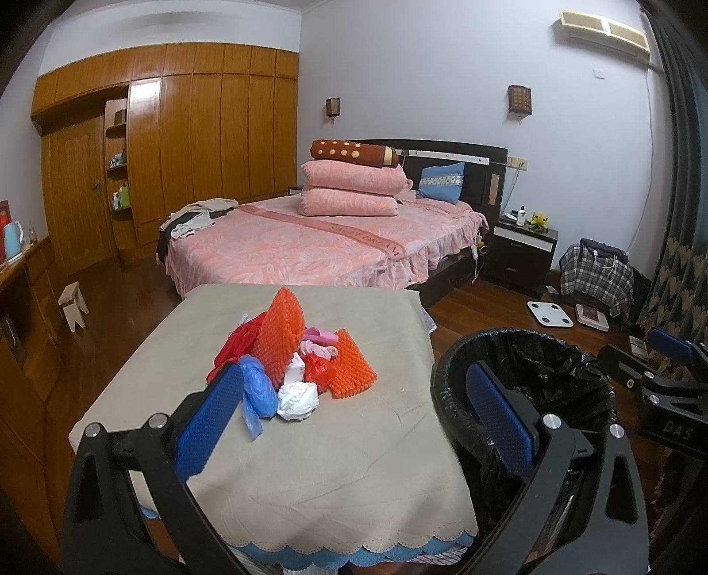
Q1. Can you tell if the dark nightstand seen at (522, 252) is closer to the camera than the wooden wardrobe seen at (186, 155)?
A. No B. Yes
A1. B. Yes

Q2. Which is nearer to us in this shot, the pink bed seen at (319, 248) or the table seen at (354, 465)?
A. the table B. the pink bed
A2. A. the table

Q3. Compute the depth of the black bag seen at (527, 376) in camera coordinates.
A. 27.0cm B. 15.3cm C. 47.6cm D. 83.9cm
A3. C. 47.6cm

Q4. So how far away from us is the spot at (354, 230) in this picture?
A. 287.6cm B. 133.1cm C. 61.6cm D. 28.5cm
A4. B. 133.1cm

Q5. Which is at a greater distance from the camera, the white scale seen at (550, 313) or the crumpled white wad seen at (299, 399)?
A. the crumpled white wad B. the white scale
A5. B. the white scale

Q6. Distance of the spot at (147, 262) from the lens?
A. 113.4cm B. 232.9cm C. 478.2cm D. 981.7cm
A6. B. 232.9cm

